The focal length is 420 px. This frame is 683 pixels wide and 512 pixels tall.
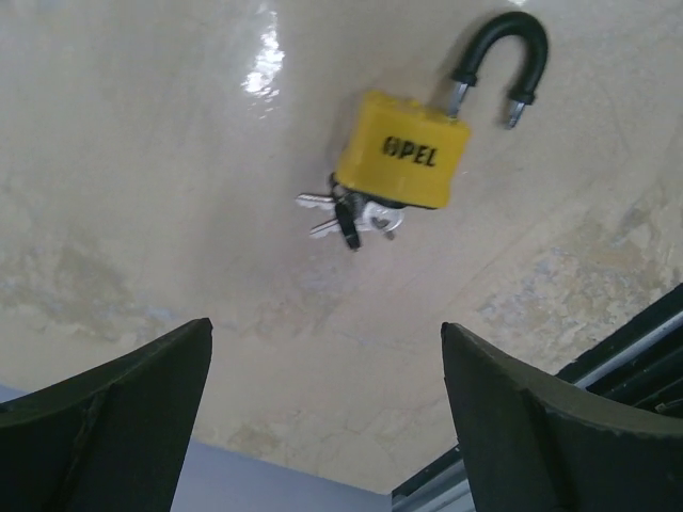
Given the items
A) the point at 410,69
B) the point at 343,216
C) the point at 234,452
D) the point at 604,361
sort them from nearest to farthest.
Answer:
the point at 410,69
the point at 343,216
the point at 604,361
the point at 234,452

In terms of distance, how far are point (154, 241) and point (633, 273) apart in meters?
0.26

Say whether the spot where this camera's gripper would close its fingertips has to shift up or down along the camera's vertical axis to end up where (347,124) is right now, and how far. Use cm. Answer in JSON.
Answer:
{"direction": "up", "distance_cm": 8.3}

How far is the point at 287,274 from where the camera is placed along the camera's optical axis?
0.24 metres

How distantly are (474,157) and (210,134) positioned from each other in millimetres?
120

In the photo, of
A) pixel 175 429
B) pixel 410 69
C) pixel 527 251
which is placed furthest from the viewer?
pixel 527 251

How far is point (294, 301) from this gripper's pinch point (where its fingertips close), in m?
0.11

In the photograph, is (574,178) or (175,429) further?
(574,178)

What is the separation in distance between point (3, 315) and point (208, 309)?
146 mm

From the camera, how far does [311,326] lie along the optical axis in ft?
0.87

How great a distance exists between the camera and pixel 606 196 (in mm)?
195

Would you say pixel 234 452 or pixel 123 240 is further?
pixel 234 452

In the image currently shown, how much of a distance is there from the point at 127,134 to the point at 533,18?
6.93 inches

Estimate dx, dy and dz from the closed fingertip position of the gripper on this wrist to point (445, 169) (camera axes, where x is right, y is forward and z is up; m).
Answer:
(0.047, 0.017, 0.060)

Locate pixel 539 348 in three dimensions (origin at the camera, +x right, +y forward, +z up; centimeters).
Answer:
(12.3, 26.6, -5.7)

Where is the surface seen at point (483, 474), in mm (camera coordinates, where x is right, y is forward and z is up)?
(34, 102, -53)

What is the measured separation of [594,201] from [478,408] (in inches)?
5.57

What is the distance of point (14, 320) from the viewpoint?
28.2 cm

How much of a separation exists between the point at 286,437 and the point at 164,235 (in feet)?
0.72

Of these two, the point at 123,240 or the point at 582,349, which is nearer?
the point at 123,240

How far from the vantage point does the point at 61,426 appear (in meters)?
0.07

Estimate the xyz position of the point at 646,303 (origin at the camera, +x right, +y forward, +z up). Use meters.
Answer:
(0.171, 0.236, -0.025)

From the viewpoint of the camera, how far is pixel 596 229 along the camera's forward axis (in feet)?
0.68

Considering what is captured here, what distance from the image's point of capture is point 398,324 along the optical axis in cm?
25.9

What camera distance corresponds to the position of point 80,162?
0.662 feet

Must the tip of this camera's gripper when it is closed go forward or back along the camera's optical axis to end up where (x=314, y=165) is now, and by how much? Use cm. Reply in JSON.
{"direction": "forward", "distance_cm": 4.7}

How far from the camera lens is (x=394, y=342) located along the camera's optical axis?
271 mm
